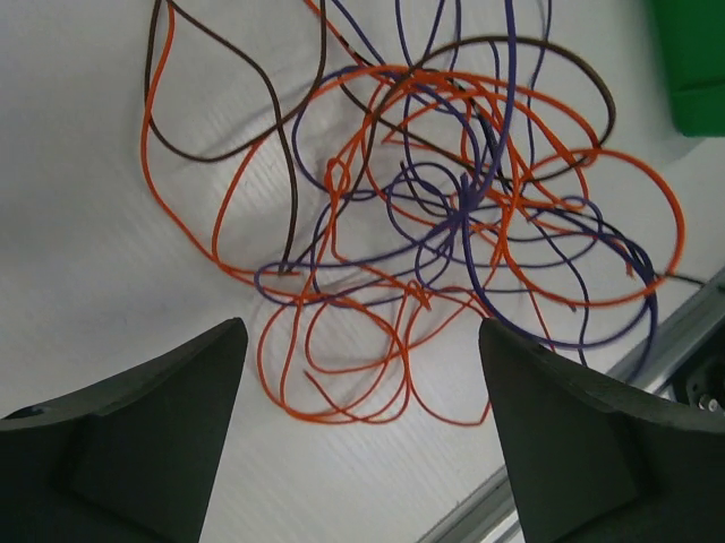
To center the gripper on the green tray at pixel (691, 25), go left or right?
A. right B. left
A. right
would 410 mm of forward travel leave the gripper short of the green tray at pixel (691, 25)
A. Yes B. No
B. No
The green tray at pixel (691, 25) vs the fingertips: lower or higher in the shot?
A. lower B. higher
B. higher
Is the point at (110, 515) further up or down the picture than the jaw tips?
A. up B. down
B. down
